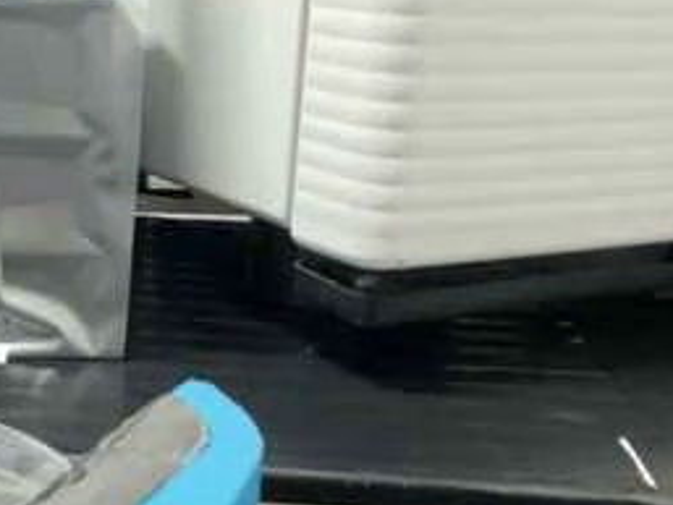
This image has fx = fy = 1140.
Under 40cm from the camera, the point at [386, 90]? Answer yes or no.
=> Yes
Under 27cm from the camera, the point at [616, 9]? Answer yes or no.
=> No
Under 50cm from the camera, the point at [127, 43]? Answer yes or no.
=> Yes
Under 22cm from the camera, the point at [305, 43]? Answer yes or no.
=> No
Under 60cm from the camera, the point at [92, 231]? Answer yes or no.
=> Yes
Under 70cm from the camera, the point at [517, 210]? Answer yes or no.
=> Yes
